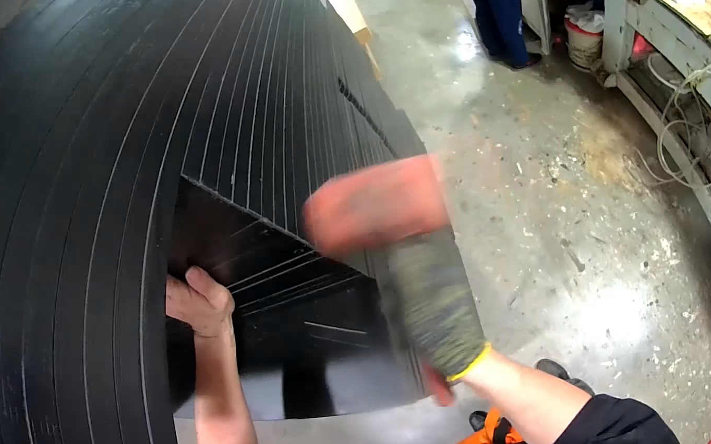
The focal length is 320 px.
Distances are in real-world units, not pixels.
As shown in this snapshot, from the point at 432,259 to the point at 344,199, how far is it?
0.09 m

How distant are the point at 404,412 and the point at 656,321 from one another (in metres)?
1.15

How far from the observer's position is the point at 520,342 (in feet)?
3.71

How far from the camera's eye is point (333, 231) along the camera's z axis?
26.0 cm

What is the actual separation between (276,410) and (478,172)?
4.615ft

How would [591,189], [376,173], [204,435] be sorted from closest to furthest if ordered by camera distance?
[376,173] → [204,435] → [591,189]

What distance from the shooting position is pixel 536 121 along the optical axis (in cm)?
140.1

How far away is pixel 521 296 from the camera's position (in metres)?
1.20

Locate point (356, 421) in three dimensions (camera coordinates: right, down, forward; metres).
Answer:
(-0.023, 0.915, 1.274)

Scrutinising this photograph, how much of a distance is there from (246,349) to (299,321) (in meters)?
0.12

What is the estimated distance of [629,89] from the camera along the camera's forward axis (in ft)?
3.28

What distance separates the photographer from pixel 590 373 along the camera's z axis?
91.0 centimetres

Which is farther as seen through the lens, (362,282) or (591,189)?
(591,189)

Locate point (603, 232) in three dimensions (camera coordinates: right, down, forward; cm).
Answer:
(103.8, 4.0, 105.5)

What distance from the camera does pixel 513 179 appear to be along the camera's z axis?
1.38 metres

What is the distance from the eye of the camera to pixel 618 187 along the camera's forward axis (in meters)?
1.07

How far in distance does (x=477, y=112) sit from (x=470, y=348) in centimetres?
160.1

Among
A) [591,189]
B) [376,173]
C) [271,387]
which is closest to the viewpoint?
[376,173]

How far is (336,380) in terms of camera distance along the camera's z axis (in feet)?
1.19

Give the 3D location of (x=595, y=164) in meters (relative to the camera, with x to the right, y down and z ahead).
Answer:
(1.099, -0.283, 1.167)

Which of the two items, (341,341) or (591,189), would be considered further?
(591,189)

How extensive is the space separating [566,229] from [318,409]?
1.25m
